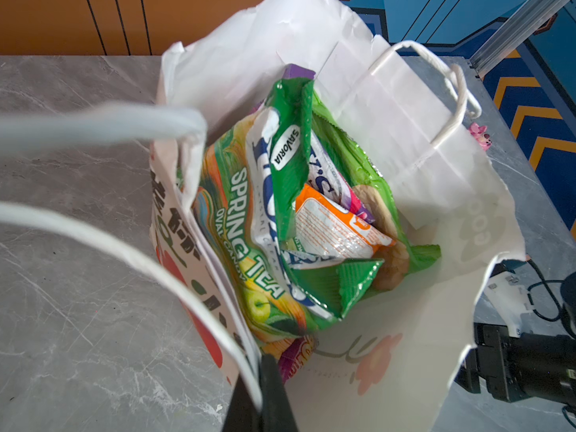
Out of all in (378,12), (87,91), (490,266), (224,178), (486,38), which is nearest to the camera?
(224,178)

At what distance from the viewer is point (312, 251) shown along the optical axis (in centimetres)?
17.2

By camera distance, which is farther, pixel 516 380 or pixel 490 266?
pixel 516 380

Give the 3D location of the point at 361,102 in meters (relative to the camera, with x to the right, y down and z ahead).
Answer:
(0.053, -0.079, 0.205)

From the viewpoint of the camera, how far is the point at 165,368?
29.2 cm

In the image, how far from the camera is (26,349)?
257 mm

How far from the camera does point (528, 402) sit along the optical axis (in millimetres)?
425

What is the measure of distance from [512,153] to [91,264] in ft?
2.648

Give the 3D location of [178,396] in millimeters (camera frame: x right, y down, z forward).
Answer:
(-125, 191, 288)

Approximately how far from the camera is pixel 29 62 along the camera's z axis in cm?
36.4

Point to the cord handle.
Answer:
(117,244)

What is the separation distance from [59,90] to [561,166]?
3.217 feet

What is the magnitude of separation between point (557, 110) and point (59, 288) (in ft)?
3.164

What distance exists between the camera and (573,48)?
610 millimetres

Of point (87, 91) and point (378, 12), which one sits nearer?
point (87, 91)

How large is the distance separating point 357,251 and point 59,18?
513mm

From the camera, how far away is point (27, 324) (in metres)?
0.264

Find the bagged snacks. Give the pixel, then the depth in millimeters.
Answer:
[258, 232], 117 millimeters

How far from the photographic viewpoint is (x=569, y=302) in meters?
0.240
